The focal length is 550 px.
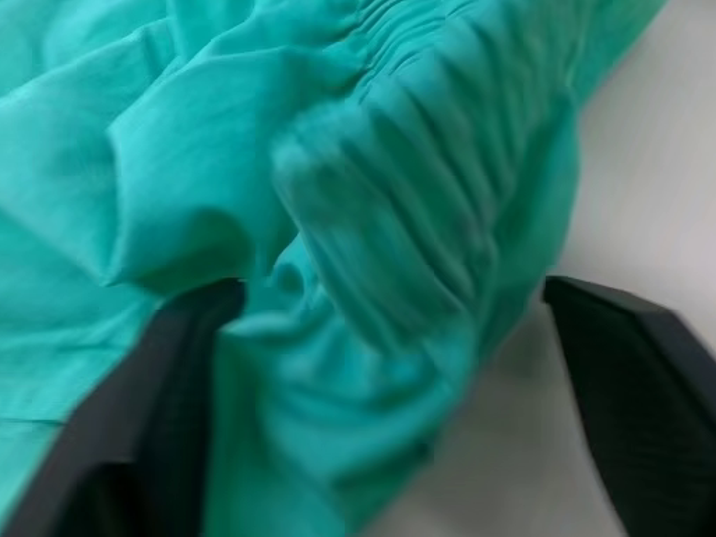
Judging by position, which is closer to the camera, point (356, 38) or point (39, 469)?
point (39, 469)

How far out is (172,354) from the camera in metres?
0.070

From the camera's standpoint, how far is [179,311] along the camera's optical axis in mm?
77

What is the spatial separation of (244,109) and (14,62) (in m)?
0.070

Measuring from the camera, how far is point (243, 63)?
3.65 inches

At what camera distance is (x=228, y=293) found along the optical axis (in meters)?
0.082

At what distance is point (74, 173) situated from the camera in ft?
0.325

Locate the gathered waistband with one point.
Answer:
(416, 187)

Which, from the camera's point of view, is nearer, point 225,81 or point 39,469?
point 39,469

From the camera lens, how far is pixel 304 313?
8.0 centimetres

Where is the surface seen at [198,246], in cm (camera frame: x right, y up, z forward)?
(-2.6, 0.4, 9.1)

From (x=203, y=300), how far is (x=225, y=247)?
14mm

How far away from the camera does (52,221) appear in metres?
0.096

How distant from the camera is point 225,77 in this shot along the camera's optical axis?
0.303 ft

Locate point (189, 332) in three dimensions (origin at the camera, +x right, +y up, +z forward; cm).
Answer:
(-2.3, -0.9, 7.4)

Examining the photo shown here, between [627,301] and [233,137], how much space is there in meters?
0.066

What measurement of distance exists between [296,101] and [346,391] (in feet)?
0.159
